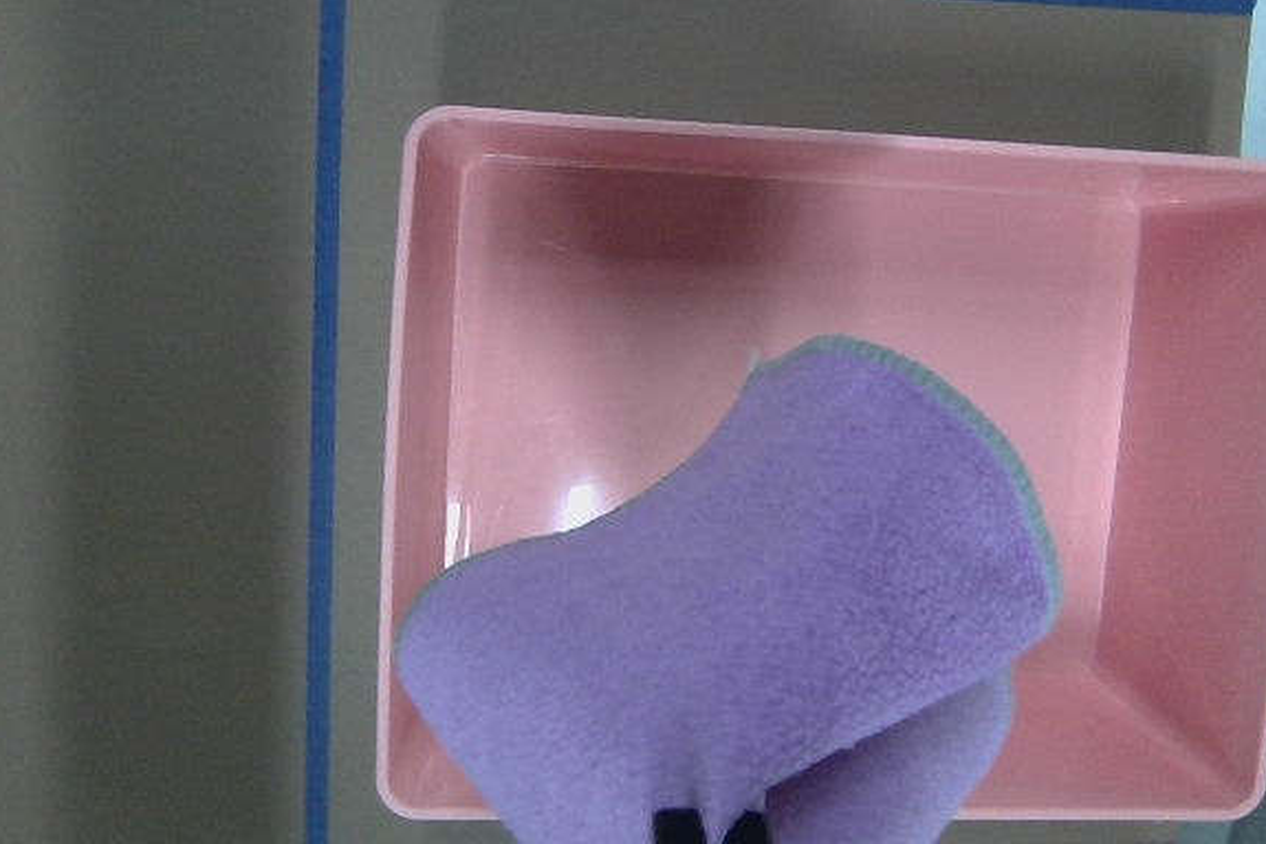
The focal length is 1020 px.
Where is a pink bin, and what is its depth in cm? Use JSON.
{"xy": [602, 272], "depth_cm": 43.8}
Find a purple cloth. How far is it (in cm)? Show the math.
Location: (747, 567)
Edges: (473, 784), (1003, 439)
Size in the image = √((1003 − 473)² + (784 − 439)²) = 632 px
Real size ≈ 12.3 cm
Depth = focal length × real size / size in the image = 1020 × 12.3 / 632 = 19.9 cm
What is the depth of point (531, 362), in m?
0.439
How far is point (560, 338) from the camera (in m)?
0.439
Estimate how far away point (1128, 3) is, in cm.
44.7
